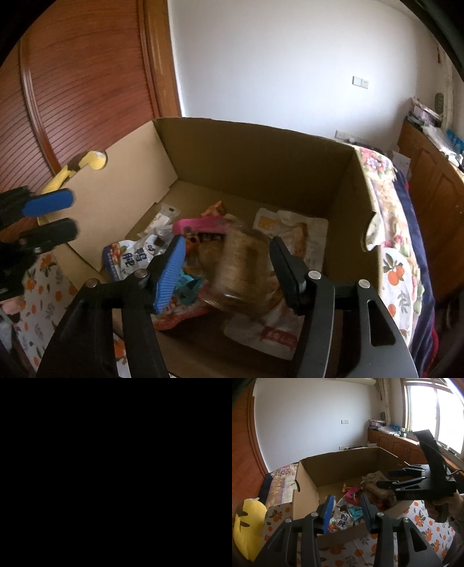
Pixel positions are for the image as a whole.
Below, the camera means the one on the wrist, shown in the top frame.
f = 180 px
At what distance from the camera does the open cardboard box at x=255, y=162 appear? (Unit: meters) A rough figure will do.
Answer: 0.24 meters
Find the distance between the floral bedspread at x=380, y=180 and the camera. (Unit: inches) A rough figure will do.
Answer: 27 inches
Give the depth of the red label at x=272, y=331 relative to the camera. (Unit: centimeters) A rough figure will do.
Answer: 12 centimeters
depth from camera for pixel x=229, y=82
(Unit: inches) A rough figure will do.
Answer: 64 inches
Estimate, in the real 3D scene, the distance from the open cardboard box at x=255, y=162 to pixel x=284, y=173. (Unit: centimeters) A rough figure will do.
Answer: 4 centimeters
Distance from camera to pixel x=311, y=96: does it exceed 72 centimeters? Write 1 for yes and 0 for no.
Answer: 1
